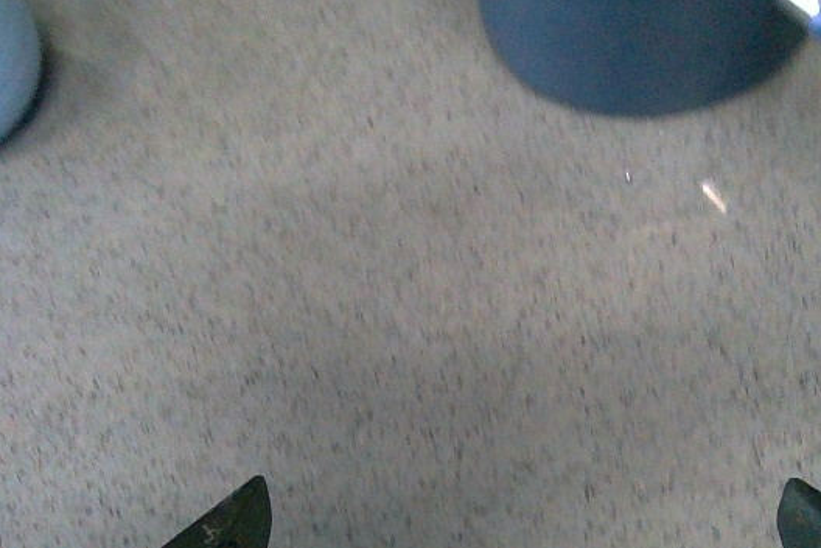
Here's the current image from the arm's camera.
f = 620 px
How far forward is the dark blue saucepan @ (649,44), measured from the fingertips along where the gripper points? Use a full sentence. The fingertips would come level with the dark blue saucepan @ (649,44) after a forward move of 0.182 meters.
Is the dark blue saucepan @ (649,44) positioned to the left or right of the gripper in this frame? Use a full sentence. Aligning the TCP with the dark blue saucepan @ (649,44) requires a shift to the right.
To get the dark blue saucepan @ (649,44) straight ahead of the gripper, up or down in its camera view? Use a full sentence. Judging by the wrist camera, the tool tip reaches alignment with the dark blue saucepan @ (649,44) by moving up.
